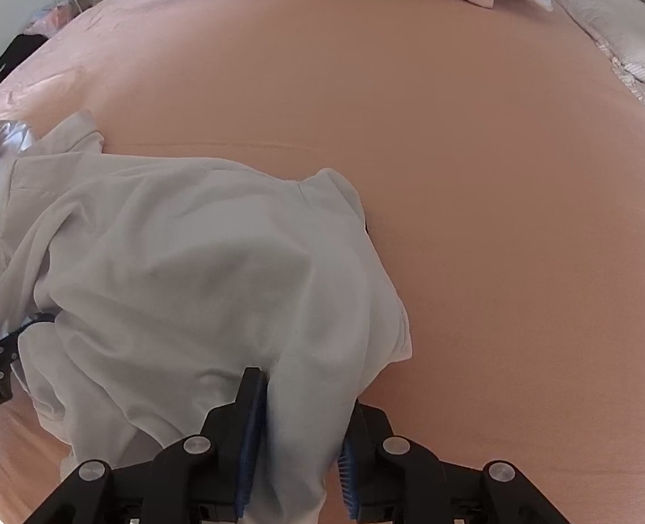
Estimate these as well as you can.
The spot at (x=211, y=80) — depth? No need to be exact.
0.33 m
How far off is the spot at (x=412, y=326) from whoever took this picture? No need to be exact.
0.18 m
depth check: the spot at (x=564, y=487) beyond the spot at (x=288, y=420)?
yes
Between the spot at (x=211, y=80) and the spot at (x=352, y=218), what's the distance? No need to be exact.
0.27 m
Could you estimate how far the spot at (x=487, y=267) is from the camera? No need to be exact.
0.19 m
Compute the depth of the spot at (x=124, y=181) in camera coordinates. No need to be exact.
0.17 m
